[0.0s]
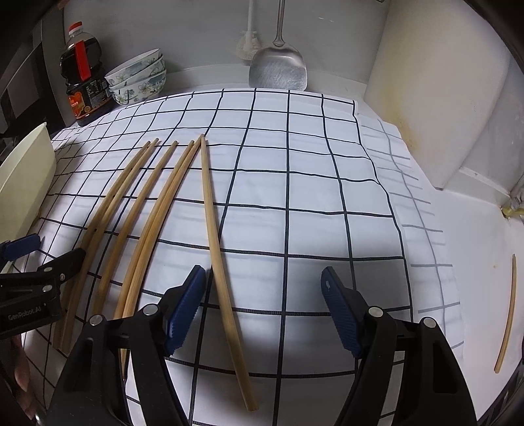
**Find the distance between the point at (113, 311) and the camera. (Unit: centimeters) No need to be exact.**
10 cm

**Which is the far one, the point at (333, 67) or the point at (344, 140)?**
the point at (333, 67)

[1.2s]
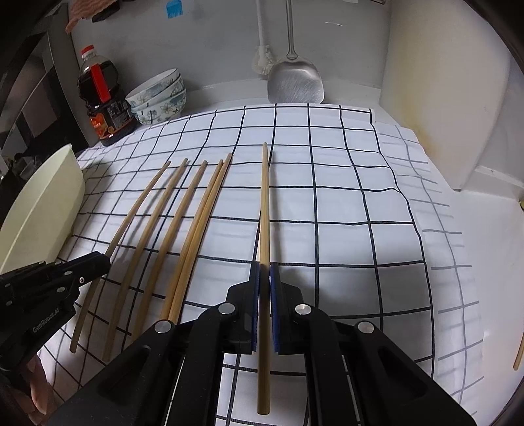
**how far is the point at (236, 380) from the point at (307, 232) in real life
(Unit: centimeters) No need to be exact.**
12 cm

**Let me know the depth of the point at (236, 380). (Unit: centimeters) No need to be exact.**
10 cm

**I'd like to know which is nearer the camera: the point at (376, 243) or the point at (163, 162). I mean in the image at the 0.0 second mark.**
the point at (376, 243)

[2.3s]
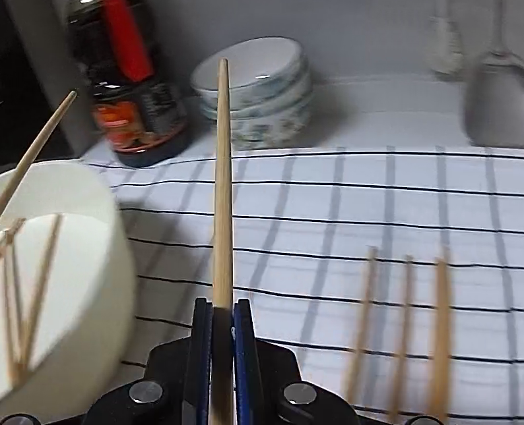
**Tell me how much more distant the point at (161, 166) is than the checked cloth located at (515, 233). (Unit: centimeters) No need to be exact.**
16 cm

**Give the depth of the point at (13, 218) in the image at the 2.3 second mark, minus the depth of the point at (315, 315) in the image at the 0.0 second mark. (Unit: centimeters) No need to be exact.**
26 cm

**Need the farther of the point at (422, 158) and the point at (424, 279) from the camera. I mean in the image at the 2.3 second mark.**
the point at (422, 158)

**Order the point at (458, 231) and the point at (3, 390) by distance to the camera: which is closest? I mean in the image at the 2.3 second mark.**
the point at (3, 390)

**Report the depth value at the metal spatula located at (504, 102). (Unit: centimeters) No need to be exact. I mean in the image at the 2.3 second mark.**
33 cm

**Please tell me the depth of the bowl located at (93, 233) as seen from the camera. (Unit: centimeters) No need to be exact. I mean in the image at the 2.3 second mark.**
34 cm

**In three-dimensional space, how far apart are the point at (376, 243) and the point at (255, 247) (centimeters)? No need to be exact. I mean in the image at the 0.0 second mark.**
9 cm

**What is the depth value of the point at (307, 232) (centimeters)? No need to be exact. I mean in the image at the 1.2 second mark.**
16 cm

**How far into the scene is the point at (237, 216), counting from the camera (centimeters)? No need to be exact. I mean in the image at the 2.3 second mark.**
36 cm

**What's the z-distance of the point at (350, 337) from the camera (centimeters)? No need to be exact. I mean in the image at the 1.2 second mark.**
6 cm

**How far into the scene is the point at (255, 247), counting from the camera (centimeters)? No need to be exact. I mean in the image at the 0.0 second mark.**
13 cm

